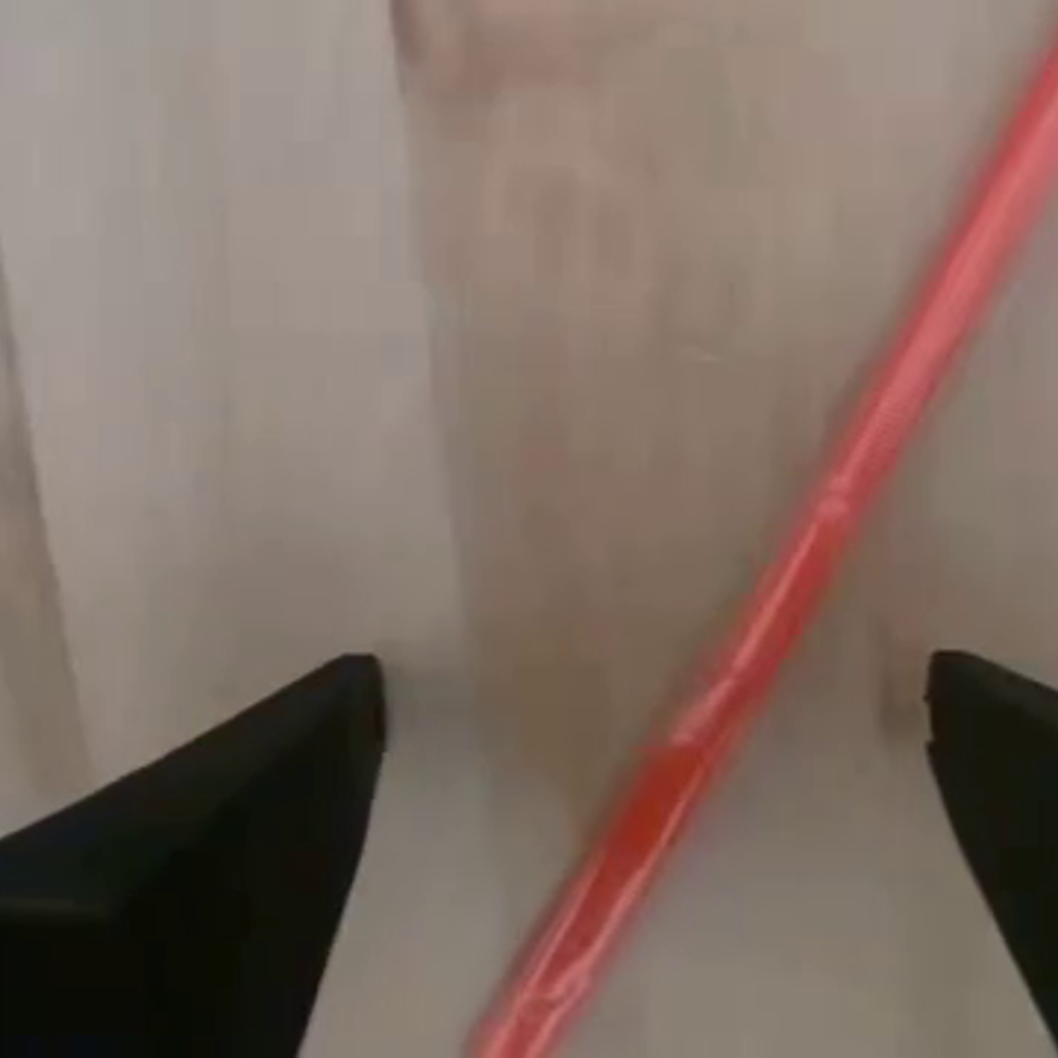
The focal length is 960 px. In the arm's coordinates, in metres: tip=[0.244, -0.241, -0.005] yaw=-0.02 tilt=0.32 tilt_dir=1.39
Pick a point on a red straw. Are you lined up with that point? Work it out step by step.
Red straw: pixel (803, 559)
Spot straight below the gripper: (655, 692)
Gap right in the picture: about 0.018 m
Gap up in the picture: about 0.015 m
Picture right, in the arm's axes = (cos(yaw), sin(yaw)) = (cos(-0.02), sin(-0.02)) = (1.000, -0.020)
Picture up, in the arm's axes = (-sin(yaw), cos(yaw)) = (0.020, 1.000)
Move = gap right * picture right + gap up * picture up = 0.018 * (1.000, -0.020) + 0.015 * (0.020, 1.000) = (0.018, 0.015) m
Goal = tip + move = (0.244, -0.241) + (0.018, 0.015) = (0.262, -0.226) m
Distance to move = sqrt(0.018^2 + 0.015^2) = 0.023 m
Lined up (within 0.02 m)? 0.023 >= 0.02, so no
